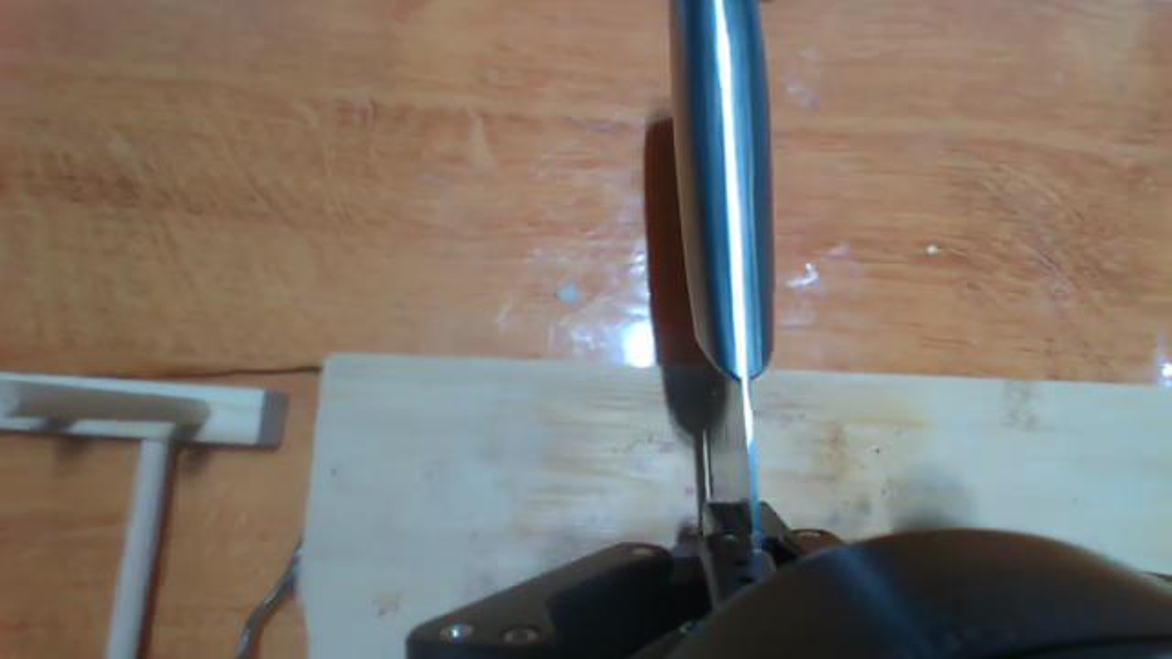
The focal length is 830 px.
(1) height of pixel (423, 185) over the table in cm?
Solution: 0.0 centimeters
